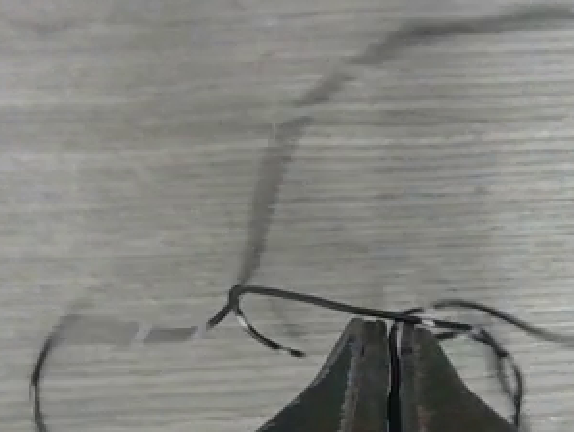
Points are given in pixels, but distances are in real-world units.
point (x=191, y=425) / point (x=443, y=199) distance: 77 mm.
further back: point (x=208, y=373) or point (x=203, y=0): Point (x=208, y=373).
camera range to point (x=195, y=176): 156 mm.
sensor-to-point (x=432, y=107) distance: 148 mm.
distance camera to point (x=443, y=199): 154 mm.
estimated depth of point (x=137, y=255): 163 mm.
